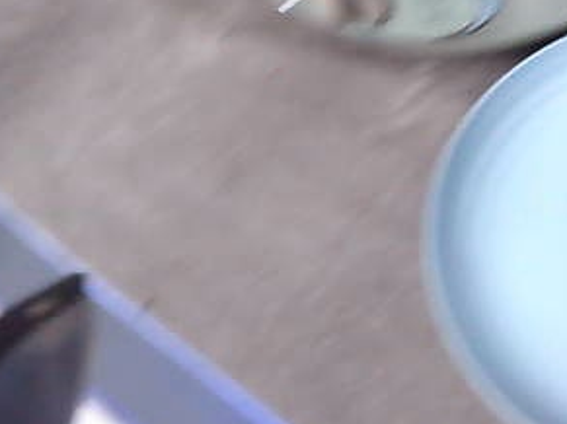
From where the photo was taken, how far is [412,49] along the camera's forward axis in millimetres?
404

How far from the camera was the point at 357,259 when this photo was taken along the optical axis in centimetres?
41.0

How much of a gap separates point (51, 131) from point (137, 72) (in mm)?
60

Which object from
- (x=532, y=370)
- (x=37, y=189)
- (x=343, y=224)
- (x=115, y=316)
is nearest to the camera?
(x=532, y=370)

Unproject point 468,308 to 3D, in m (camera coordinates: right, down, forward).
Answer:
(0.077, 0.040, 0.366)

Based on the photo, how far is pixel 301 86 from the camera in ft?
1.519

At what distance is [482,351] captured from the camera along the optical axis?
354mm

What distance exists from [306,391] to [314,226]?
78mm

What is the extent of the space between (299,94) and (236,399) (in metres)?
0.157

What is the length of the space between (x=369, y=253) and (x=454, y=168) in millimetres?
58

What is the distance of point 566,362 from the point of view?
34.7cm

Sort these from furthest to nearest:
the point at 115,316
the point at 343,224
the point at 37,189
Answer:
the point at 37,189
the point at 115,316
the point at 343,224

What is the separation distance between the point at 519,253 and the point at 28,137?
0.303m

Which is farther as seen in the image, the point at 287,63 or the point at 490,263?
the point at 287,63

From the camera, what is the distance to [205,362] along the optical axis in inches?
16.75

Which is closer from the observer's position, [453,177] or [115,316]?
[453,177]

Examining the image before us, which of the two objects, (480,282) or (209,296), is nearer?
(480,282)

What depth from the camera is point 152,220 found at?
0.470 metres

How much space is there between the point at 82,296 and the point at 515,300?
10.57 inches

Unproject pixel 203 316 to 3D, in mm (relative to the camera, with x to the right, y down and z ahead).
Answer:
(-38, 49, 434)

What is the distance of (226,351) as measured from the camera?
1.383 ft

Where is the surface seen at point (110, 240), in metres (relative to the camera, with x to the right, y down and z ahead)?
(-0.090, 0.014, 0.477)

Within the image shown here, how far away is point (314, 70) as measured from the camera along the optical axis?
463mm
